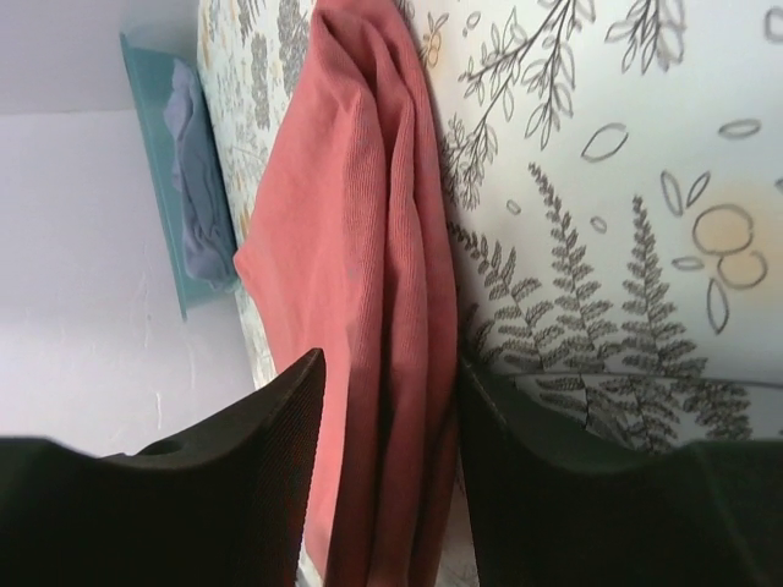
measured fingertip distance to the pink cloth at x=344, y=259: 0.03 meters
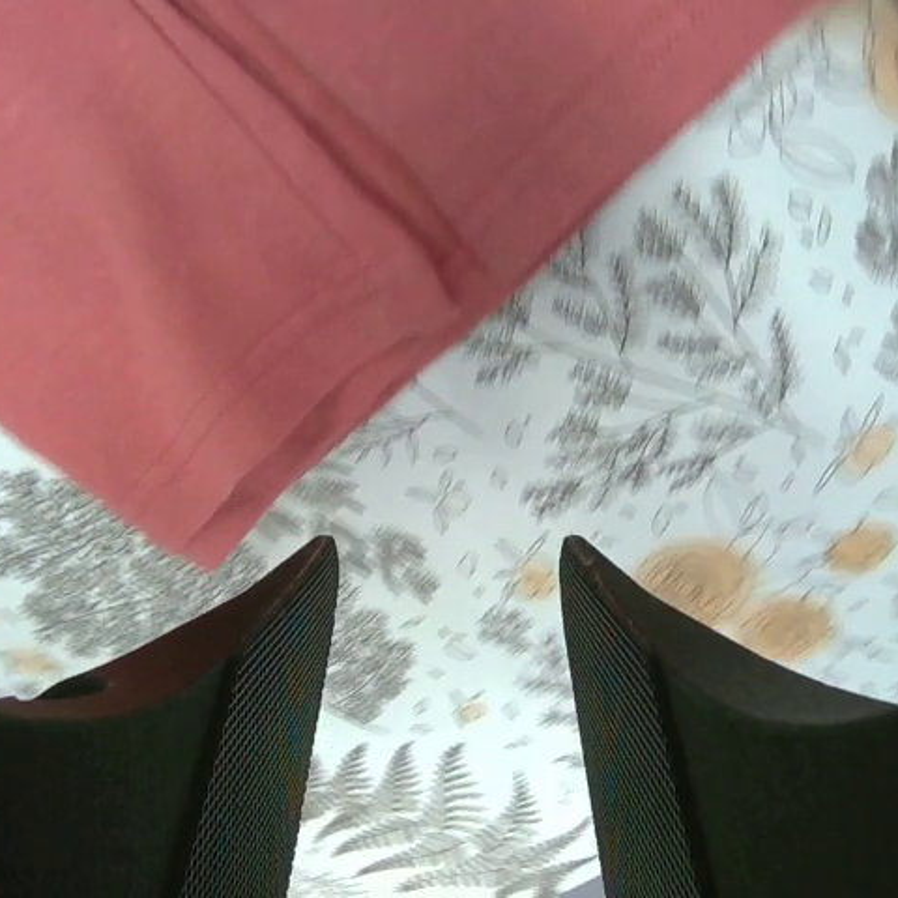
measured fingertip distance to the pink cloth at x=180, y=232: 0.11 meters
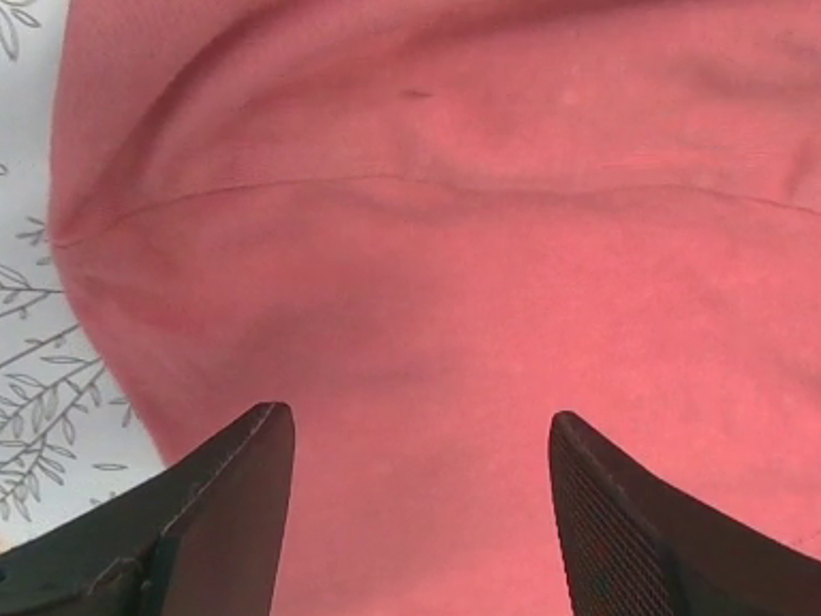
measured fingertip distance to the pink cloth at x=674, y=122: 0.09 meters
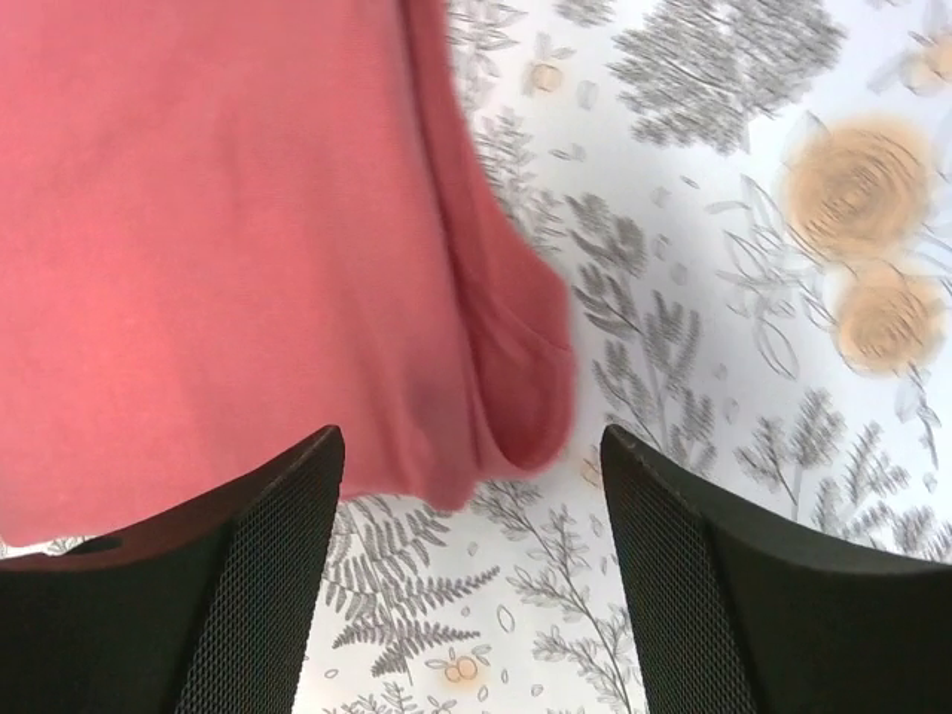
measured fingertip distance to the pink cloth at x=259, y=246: 0.10 meters
